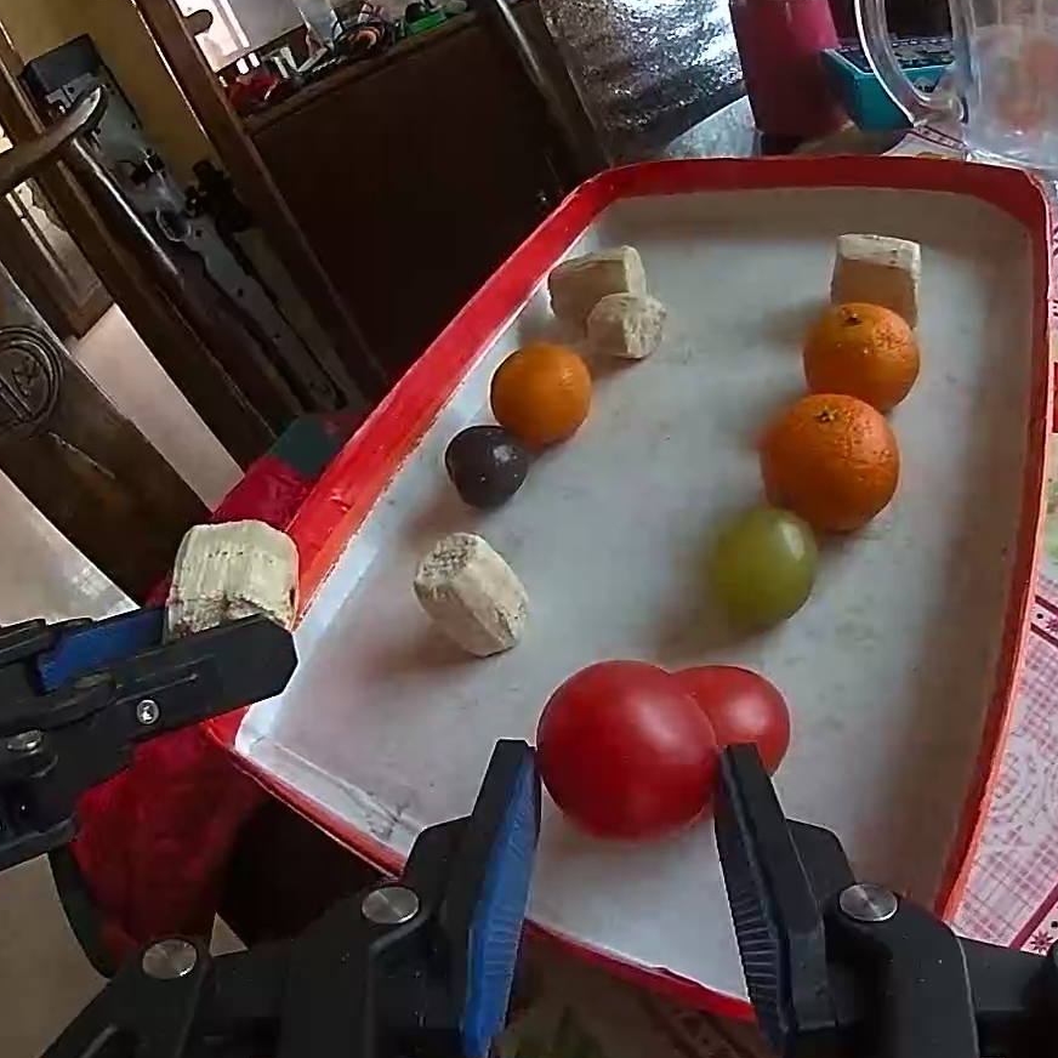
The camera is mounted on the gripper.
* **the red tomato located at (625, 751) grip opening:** 2.9 cm
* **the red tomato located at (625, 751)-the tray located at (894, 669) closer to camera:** the red tomato
